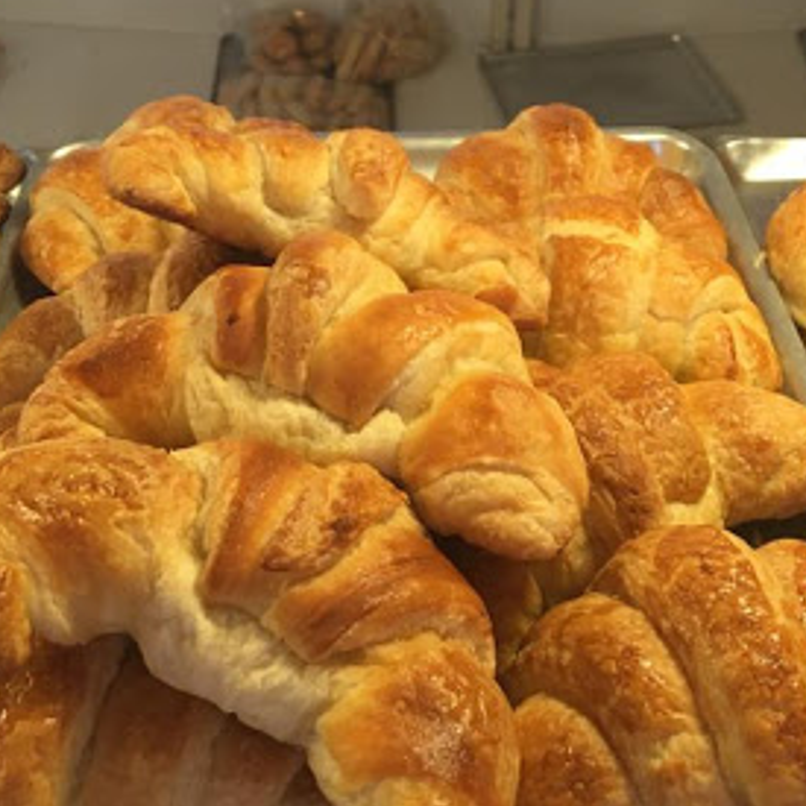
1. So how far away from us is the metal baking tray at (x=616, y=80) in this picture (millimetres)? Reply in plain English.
The metal baking tray at (x=616, y=80) sits 2338 millimetres from the camera.
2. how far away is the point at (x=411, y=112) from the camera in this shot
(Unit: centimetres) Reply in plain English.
The camera is separated from the point at (x=411, y=112) by 228.4 centimetres.
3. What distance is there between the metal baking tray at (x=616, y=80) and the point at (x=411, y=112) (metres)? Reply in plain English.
The 3D distance between the metal baking tray at (x=616, y=80) and the point at (x=411, y=112) comes to 0.238 metres.
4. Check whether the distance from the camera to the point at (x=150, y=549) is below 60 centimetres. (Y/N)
N
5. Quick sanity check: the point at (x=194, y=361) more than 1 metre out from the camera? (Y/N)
Y
